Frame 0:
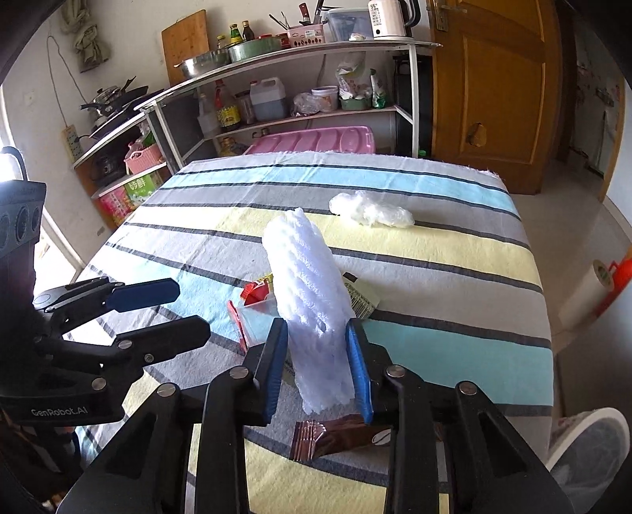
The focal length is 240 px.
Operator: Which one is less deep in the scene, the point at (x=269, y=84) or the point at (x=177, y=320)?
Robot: Should be the point at (x=177, y=320).
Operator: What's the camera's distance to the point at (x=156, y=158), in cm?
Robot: Depth: 83.5 centimeters.
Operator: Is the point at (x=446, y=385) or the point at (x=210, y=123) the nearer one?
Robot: The point at (x=446, y=385), by the look of it.
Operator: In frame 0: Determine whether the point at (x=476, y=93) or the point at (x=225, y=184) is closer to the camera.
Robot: The point at (x=225, y=184) is closer.
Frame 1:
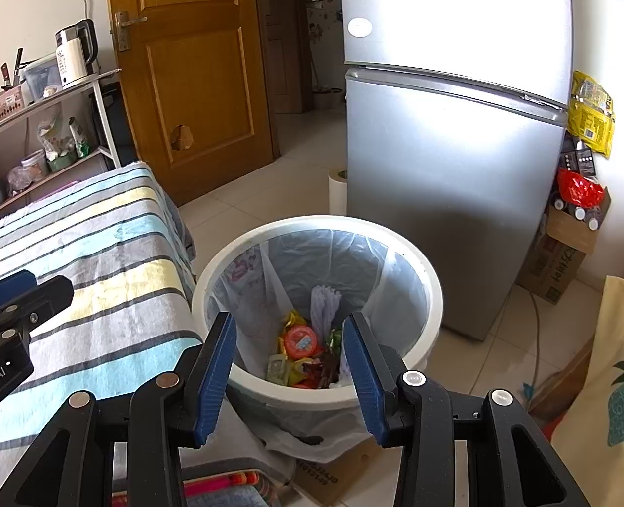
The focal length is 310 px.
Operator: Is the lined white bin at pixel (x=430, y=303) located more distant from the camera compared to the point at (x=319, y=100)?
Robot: No.
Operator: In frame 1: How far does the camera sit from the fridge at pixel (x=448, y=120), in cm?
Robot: The camera is 49.4 centimeters from the fridge at pixel (x=448, y=120).
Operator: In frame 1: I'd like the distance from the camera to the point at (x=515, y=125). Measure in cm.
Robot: It's 40.8 centimeters away.
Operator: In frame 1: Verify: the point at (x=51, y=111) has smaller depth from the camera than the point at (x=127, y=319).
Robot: No.
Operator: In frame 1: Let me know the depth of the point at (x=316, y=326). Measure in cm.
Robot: The camera is 42.1 centimeters from the point at (x=316, y=326).
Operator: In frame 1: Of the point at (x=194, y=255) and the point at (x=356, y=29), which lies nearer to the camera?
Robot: The nearer one is the point at (x=356, y=29).
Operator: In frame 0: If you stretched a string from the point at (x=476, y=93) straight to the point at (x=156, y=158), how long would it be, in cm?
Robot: Roughly 141.9 centimeters in a straight line.
